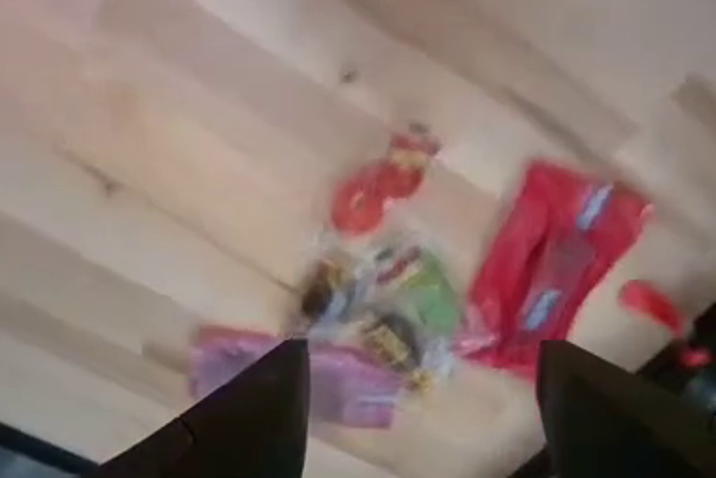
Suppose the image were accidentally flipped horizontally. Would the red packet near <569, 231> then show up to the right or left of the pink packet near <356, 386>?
Left.
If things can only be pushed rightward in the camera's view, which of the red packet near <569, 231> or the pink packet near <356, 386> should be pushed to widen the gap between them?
The red packet.
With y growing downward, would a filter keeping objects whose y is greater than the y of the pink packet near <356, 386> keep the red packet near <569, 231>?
No.
